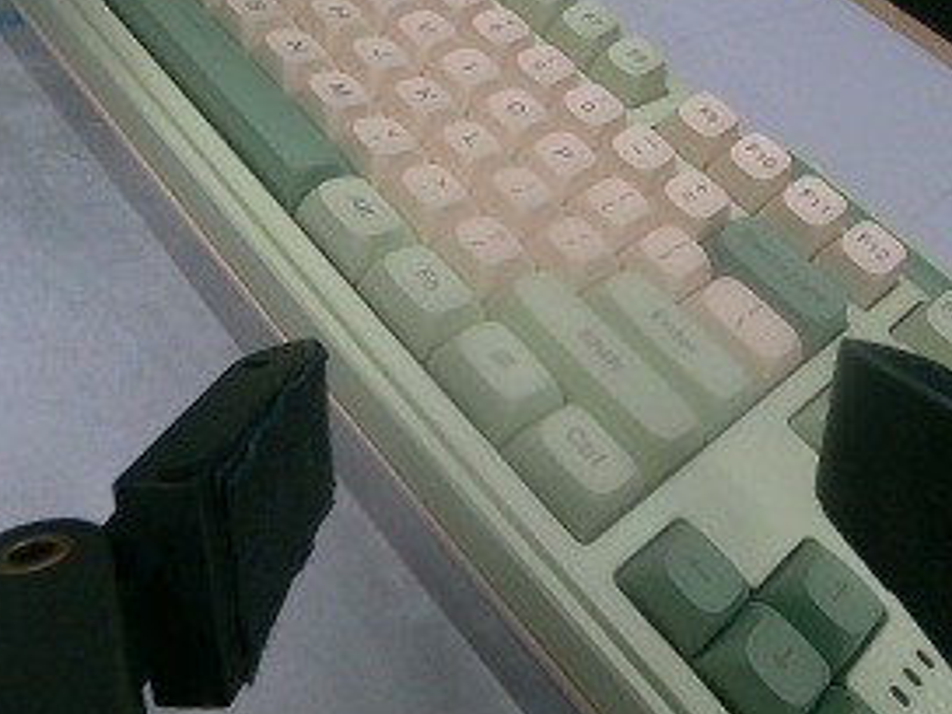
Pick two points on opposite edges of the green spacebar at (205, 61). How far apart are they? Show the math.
True size ≈ 1.6 cm
Edges: (180, 83), (231, 39)
Apparent size = √((231 − 180)² + (83 − 39)²) = 67 px
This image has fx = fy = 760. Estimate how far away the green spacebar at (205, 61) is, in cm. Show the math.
Distance = focal length × true size ÷ apparent size = 760 × 1.6 ÷ 67 = 18.1 cm
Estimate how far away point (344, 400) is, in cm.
15.6
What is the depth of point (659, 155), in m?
0.195
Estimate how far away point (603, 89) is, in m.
0.205
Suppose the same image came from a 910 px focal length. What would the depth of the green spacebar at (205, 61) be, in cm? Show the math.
Distance = focal length × true size ÷ apparent size = 910 × 1.6 ÷ 67 = 21.7 cm
